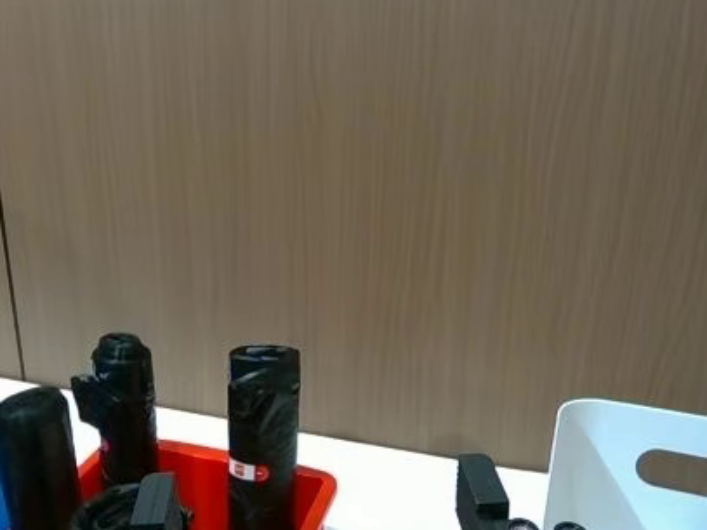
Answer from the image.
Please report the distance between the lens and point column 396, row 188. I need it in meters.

The range from the camera to point column 396, row 188 is 0.564 m.

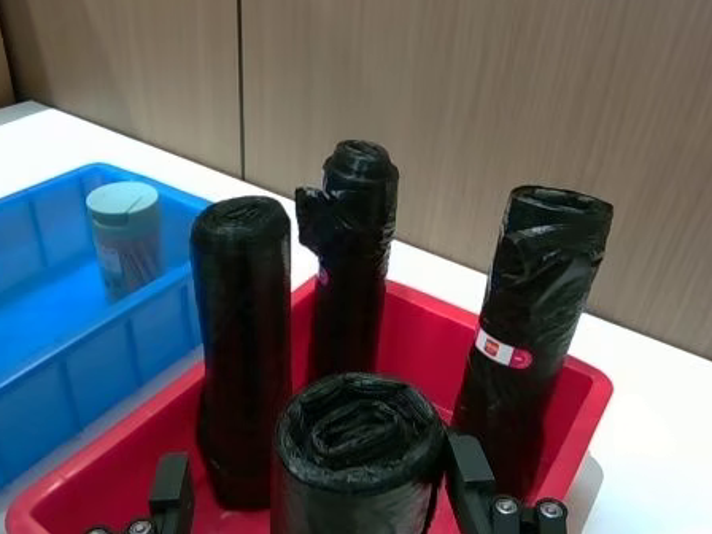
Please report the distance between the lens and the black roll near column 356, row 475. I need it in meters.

The range from the camera to the black roll near column 356, row 475 is 0.152 m.

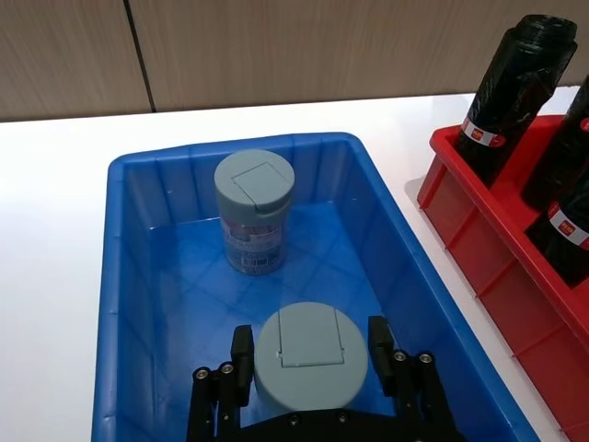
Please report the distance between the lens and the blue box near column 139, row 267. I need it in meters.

The range from the camera to the blue box near column 139, row 267 is 0.221 m.

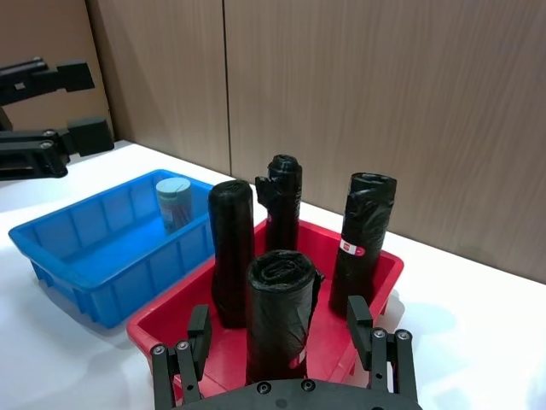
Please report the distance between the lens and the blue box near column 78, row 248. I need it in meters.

The range from the camera to the blue box near column 78, row 248 is 0.472 m.

